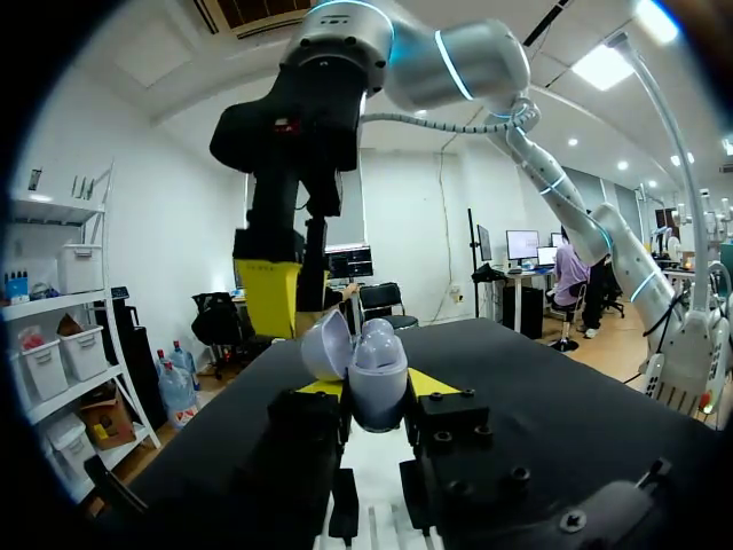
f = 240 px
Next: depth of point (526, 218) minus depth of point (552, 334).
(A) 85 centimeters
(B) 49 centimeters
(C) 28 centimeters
A
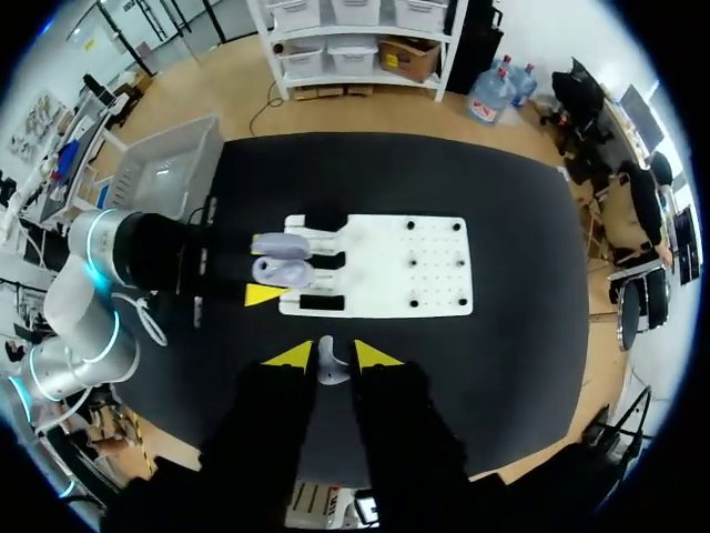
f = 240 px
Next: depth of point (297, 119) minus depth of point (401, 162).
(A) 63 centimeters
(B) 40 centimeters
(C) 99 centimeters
C
